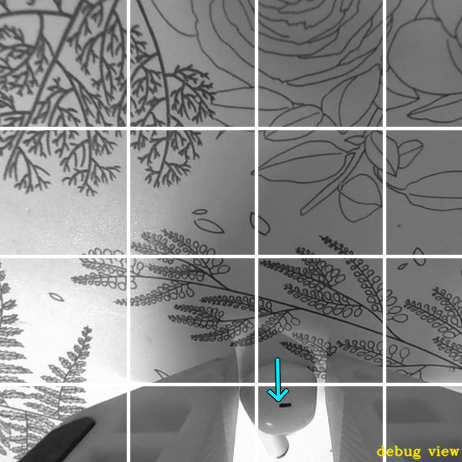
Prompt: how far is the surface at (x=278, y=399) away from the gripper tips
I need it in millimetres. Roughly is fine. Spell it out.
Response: Seven millimetres

